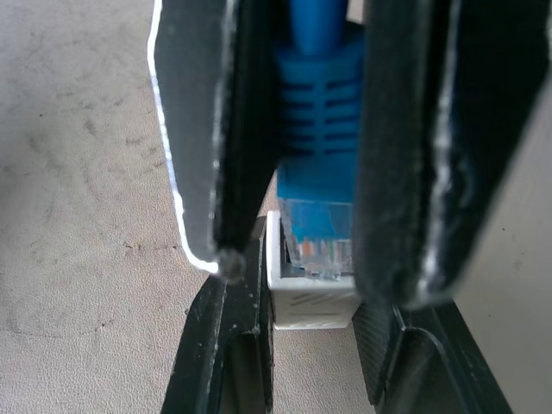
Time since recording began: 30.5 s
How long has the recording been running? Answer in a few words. 30.5 seconds
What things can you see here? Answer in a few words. Blue network cable, white coupler, black gripper fingers, pale surface
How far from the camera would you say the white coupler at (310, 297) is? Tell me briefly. That's 7.5 cm.
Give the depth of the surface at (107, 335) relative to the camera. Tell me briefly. 10.1 cm from the camera.
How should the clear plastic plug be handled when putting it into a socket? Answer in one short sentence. Line it up straight with the opening and push gently, without forcing it.
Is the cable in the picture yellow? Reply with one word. No
